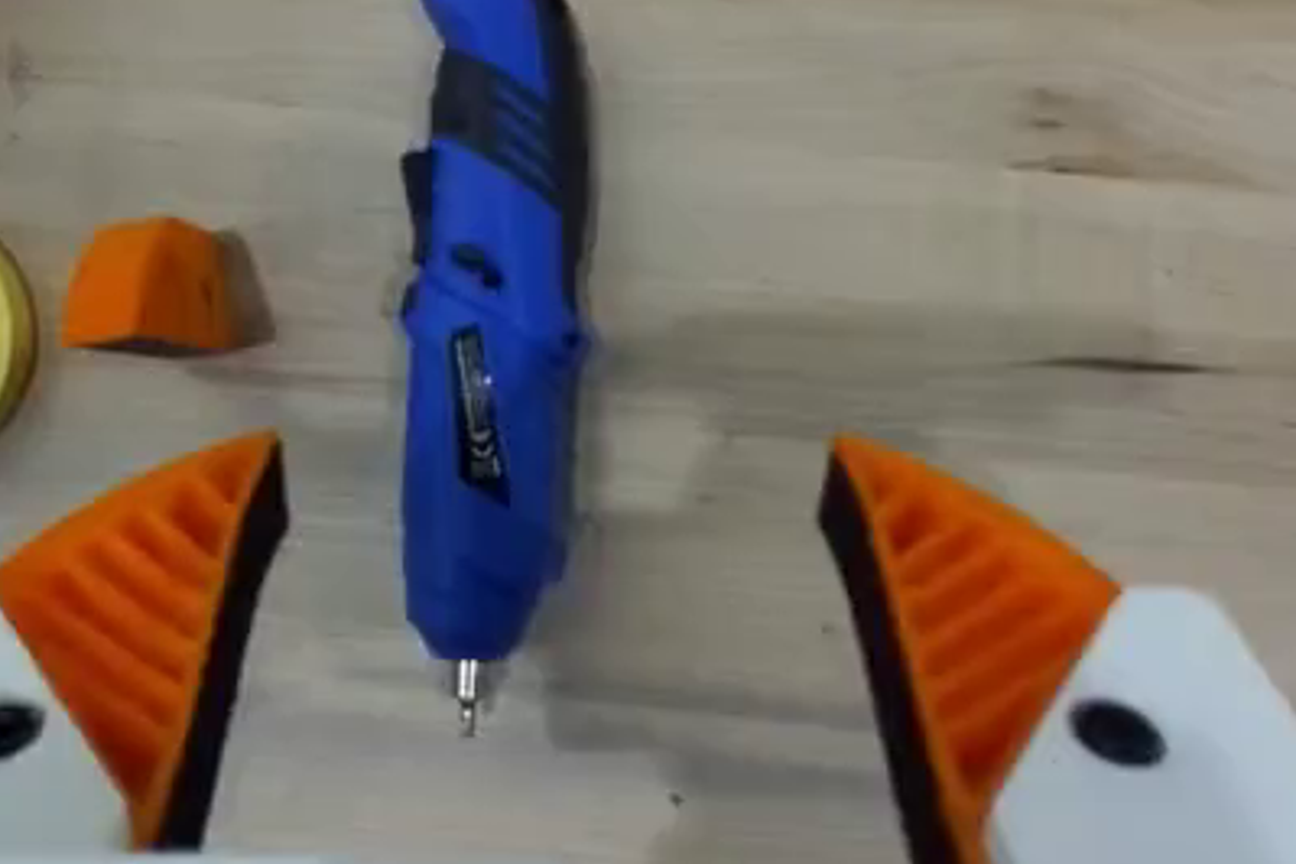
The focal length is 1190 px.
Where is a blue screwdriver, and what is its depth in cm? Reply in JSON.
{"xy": [498, 170], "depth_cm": 34.4}
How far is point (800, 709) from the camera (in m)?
0.376
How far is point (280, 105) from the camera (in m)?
0.385
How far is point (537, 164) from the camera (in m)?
0.346
